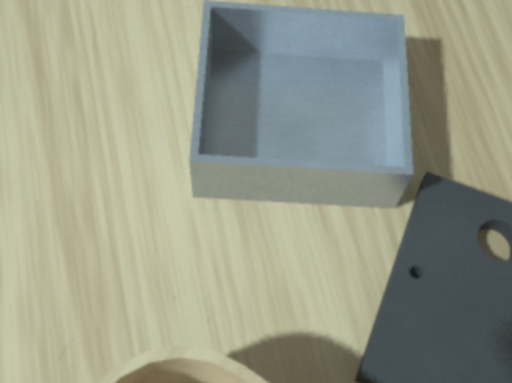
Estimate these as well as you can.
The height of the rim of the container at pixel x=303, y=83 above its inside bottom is 2.9 cm.
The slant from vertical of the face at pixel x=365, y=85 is 90°.
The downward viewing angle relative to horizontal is 64°.
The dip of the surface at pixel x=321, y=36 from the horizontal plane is 90°.
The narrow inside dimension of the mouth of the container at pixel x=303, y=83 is 7.3 cm.
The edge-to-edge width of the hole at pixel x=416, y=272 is 0.6 cm.
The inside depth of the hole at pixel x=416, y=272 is 0.6 cm.
